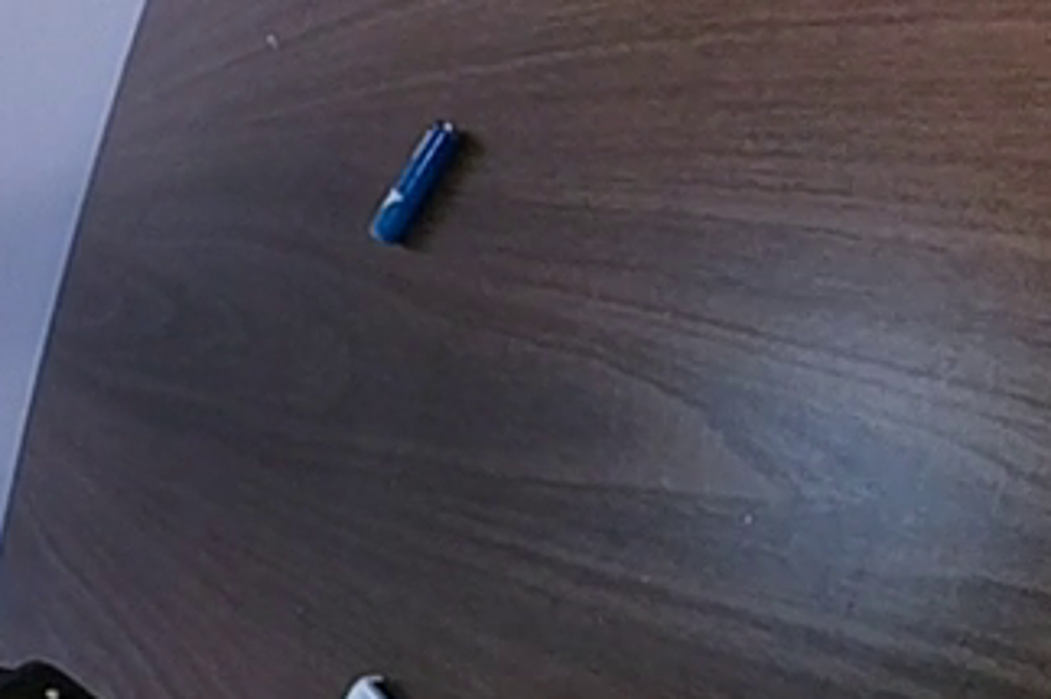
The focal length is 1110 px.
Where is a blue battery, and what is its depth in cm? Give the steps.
Pixel: (405, 203)
Edges: (380, 241), (451, 124)
Size in the image = sqrt((451 - 380)^2 + (241 - 124)^2) = 137 px
True size: about 4.4 cm
Distance from the camera = focal length * true size / size in the image = 1110 * 4.4 / 137 = 35.6 cm
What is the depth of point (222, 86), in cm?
52.4
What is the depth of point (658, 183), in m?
0.253
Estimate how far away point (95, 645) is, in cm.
52.9
